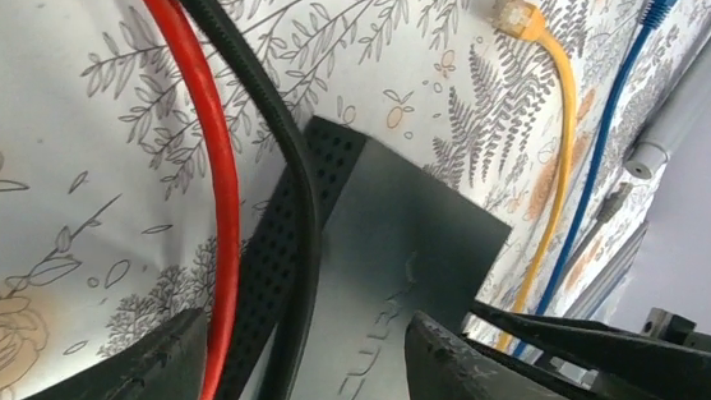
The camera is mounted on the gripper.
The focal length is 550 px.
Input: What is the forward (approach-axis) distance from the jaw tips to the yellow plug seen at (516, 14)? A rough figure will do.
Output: About 14 cm
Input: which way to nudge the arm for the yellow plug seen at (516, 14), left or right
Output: Right
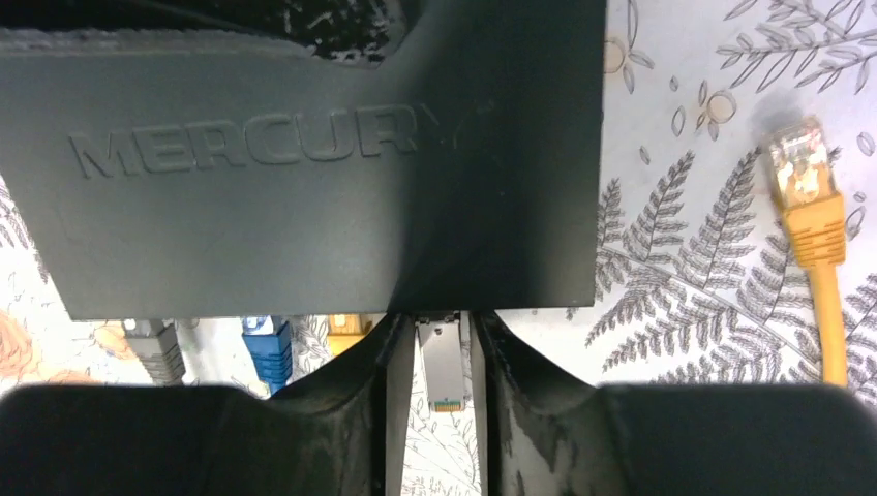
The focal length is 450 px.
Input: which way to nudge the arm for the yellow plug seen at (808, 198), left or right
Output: Right
